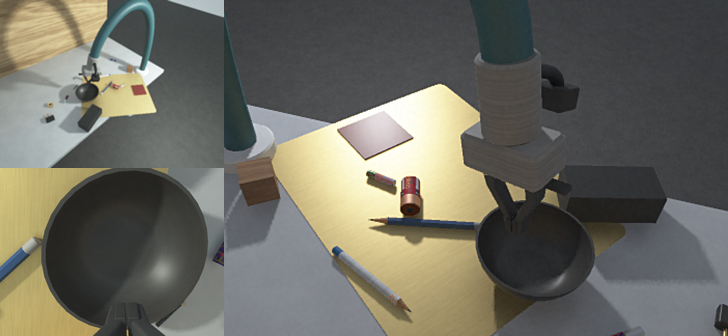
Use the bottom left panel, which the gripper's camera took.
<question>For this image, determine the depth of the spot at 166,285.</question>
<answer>It's roughly 19.0 cm from the lens.</answer>
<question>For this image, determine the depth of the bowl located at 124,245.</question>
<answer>It's roughly 19.5 cm from the lens.</answer>
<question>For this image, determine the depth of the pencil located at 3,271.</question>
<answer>It's roughly 17.7 cm from the lens.</answer>
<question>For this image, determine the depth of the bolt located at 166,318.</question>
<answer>It's roughly 22.9 cm from the lens.</answer>
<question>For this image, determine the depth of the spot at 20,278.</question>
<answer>It's roughly 19.1 cm from the lens.</answer>
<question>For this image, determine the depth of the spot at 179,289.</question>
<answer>It's roughly 17.9 cm from the lens.</answer>
